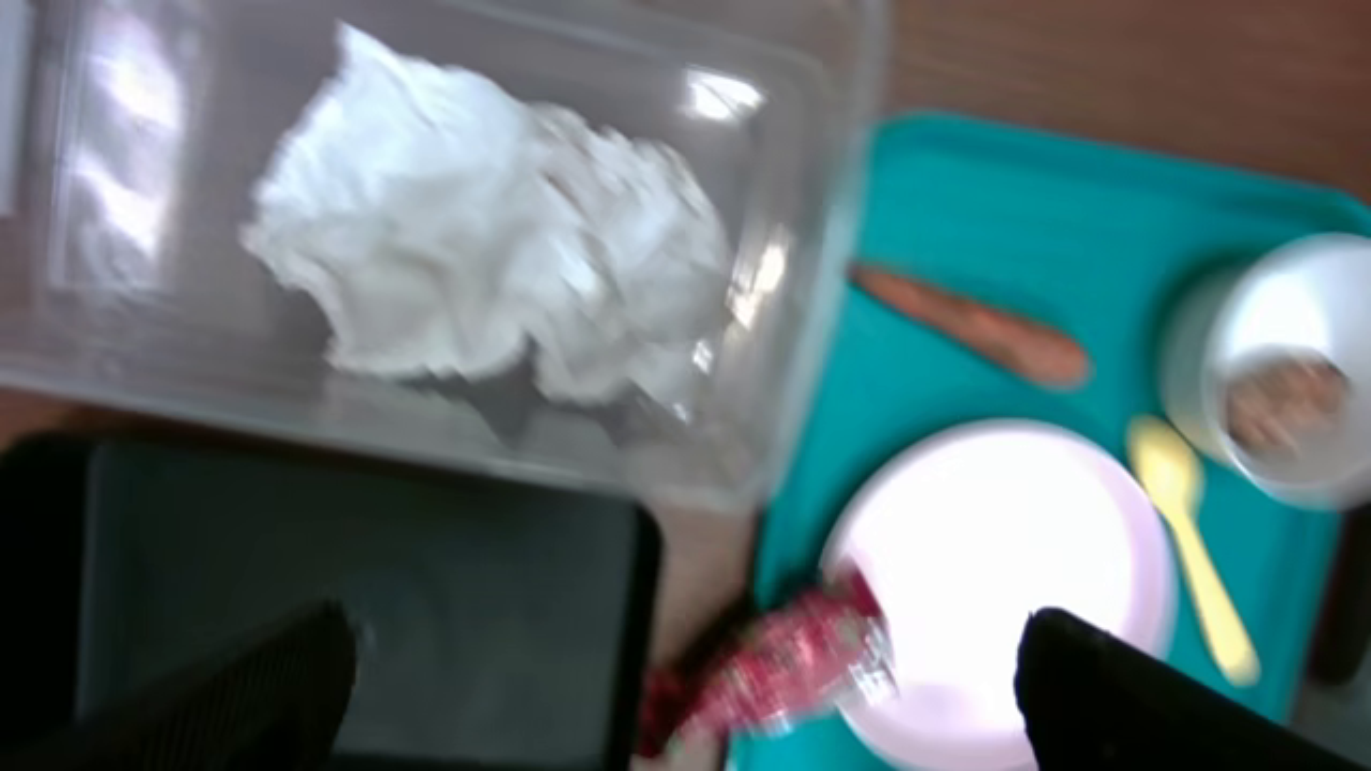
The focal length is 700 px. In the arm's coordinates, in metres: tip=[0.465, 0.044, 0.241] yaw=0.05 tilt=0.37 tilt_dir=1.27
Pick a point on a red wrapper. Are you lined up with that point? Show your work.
Red wrapper: at (806, 660)
Going straight down, the gripper lands at: (620, 409)
Gap right in the picture ≈ 0.082 m
Gap up in the picture ≈ -0.112 m
Picture right, in the arm's axes = (cos(yaw), sin(yaw)) = (cos(0.05), sin(0.05)) = (0.999, 0.050)
Picture up, in the arm's axes = (-sin(yaw), cos(yaw)) = (-0.050, 0.999)
Move = gap right × picture right + gap up × picture up = 0.082 × (0.999, 0.050) + (-0.112) × (-0.050, 0.999) = (0.088, -0.108) m
New position = tip + move = (0.465, 0.044) + (0.088, -0.108) = (0.553, -0.064) m
Length of the move = √(0.088² + (-0.108)²) = 0.139 m
Lined up (within 0.02 m)? 0.139 ≥ 0.02, so no
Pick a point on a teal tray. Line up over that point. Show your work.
Teal tray: at (1063, 225)
Going straight down, the gripper lands at: (620, 409)
Gap right in the picture ≈ 0.221 m
Gap up in the picture ≈ 0.089 m
Picture right, in the arm's axes = (cos(yaw), sin(yaw)) = (cos(0.05), sin(0.05)) = (0.999, 0.050)
Picture up, in the arm's axes = (-sin(yaw), cos(yaw)) = (-0.050, 0.999)
Move = gap right × picture right + gap up × picture up = 0.221 × (0.999, 0.050) + 0.089 × (-0.050, 0.999) = (0.216, 0.100) m
New position = tip + move = (0.465, 0.044) + (0.216, 0.100) = (0.681, 0.144) m
Length of the move = √(0.216² + 0.100²) = 0.238 m
Lined up to begin with (within 0.02 m)? 0.238 ≥ 0.02, so no
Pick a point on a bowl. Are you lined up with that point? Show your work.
Bowl: at (1282, 307)
Going straight down, the gripper lands at: (620, 409)
Gap right in the picture ≈ 0.323 m
Gap up in the picture ≈ 0.050 m
Picture right, in the arm's axes = (cos(yaw), sin(yaw)) = (cos(0.05), sin(0.05)) = (0.999, 0.050)
Picture up, in the arm's axes = (-sin(yaw), cos(yaw)) = (-0.050, 0.999)
Move = gap right × picture right + gap up × picture up = 0.323 × (0.999, 0.050) + 0.050 × (-0.050, 0.999) = (0.320, 0.066) m
New position = tip + move = (0.465, 0.044) + (0.320, 0.066) = (0.785, 0.110) m
Length of the move = √(0.320² + 0.066²) = 0.327 m
Lined up (within 0.02 m)? 0.327 ≥ 0.02, so no
